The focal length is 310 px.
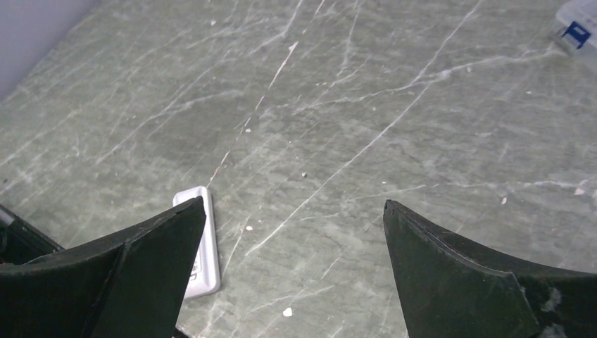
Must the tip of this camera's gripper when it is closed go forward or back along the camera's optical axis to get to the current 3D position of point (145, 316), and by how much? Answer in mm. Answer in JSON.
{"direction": "back", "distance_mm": 54}

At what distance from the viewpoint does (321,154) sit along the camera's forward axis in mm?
398

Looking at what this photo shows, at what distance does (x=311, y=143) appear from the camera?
1.340 feet

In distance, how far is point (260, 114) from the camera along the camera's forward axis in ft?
1.461

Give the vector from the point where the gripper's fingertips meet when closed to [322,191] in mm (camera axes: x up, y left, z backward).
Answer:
(-10, -28, -227)

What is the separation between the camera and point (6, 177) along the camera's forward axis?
1.612 feet

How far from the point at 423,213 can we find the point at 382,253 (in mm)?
64

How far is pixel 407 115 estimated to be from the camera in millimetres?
398

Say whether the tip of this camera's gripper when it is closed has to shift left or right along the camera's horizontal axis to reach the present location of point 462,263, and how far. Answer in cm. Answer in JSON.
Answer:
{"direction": "right", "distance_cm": 4.5}

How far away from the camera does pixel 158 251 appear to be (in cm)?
10.4

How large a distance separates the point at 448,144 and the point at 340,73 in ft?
0.596

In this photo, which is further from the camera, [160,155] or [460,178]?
[160,155]

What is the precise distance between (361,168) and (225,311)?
228 millimetres

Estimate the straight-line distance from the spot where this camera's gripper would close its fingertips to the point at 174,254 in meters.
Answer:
0.057

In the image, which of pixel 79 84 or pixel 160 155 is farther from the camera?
pixel 79 84

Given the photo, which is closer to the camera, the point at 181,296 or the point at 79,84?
the point at 181,296

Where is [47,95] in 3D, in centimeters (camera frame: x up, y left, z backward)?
(13.4, 47.6, -56.0)

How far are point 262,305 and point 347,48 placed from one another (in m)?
0.377

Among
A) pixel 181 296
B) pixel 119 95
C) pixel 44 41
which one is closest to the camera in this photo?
pixel 181 296

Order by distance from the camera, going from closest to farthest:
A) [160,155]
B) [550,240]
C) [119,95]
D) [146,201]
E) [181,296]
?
[181,296]
[550,240]
[146,201]
[160,155]
[119,95]

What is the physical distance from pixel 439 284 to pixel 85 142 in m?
0.568

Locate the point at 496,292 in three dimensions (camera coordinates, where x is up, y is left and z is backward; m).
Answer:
(-0.025, -0.039, -0.061)

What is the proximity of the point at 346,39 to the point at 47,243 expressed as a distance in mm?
524

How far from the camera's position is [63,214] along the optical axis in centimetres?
43.7

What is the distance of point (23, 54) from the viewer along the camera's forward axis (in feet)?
1.973

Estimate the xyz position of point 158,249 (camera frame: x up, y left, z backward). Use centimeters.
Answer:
(-2.8, 5.0, -10.4)

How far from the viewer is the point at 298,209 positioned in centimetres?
37.2
